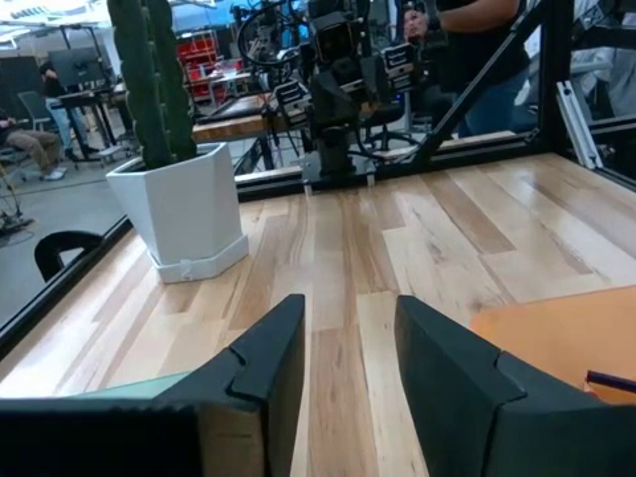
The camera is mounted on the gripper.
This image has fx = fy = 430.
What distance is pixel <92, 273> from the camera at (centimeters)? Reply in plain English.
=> Pixel <92, 273> has a depth from the camera of 59.1cm.
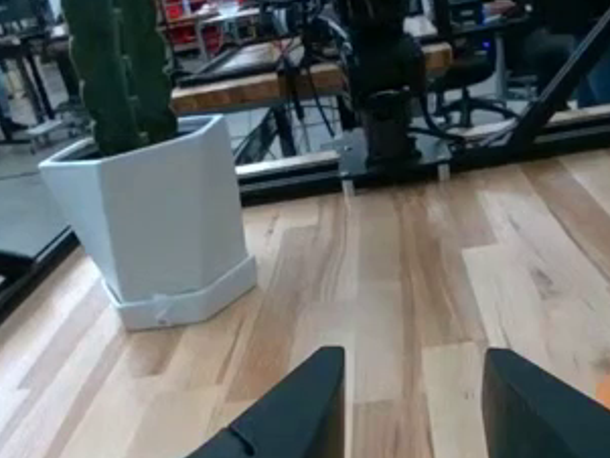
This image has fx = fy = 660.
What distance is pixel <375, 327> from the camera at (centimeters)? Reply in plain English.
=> Pixel <375, 327> has a depth from the camera of 45.9cm.
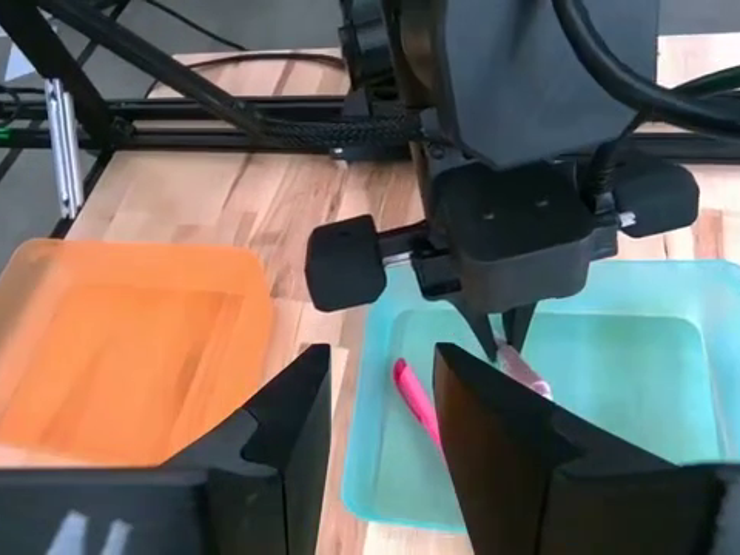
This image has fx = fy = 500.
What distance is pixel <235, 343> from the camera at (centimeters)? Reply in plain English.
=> Pixel <235, 343> has a depth from the camera of 44.4cm.
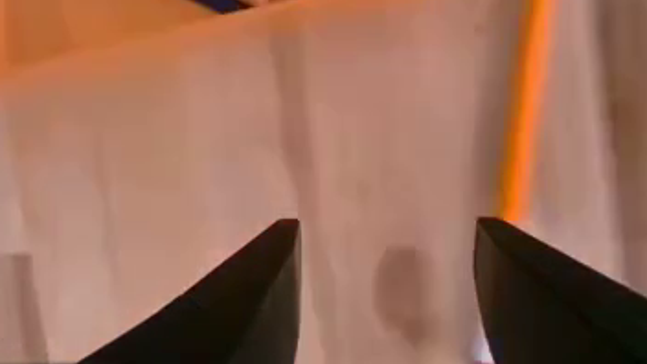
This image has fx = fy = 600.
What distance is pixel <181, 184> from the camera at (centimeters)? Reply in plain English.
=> Pixel <181, 184> has a depth from the camera of 22.1cm.
